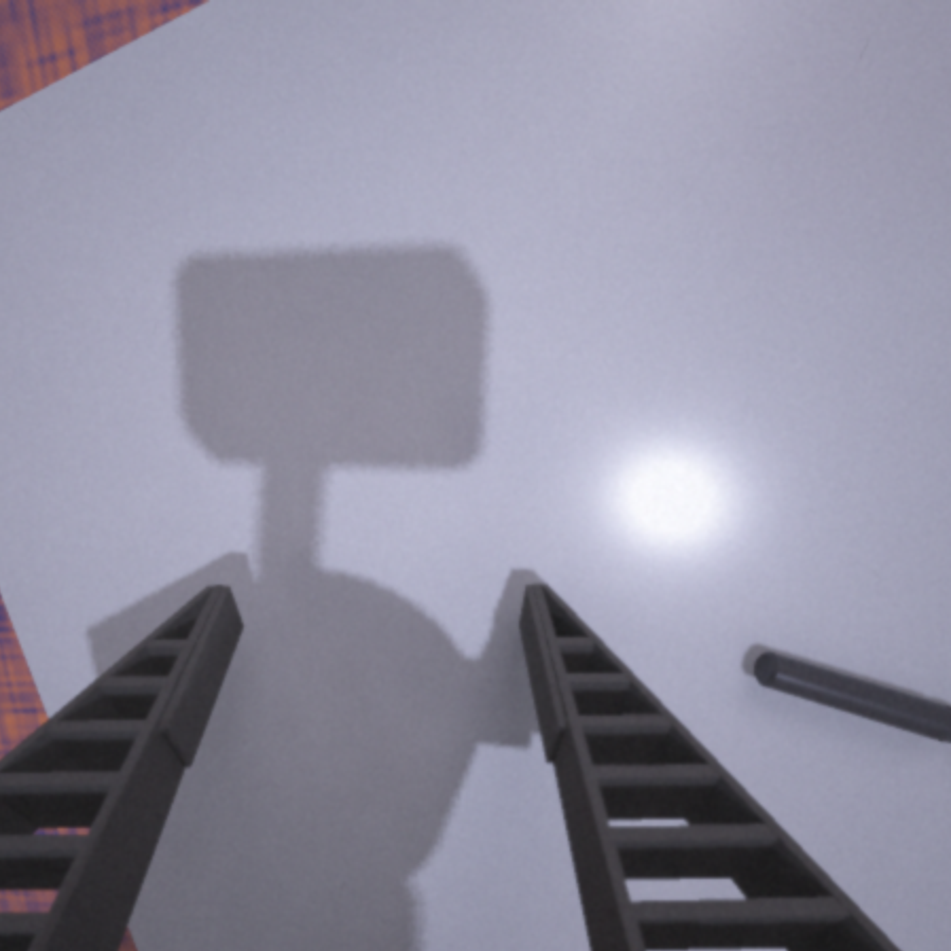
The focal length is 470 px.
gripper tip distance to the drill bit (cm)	11
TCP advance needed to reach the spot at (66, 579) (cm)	2
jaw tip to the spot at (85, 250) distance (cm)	11
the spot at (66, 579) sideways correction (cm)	left: 9
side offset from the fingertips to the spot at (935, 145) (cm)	right: 10
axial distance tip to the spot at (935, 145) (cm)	4
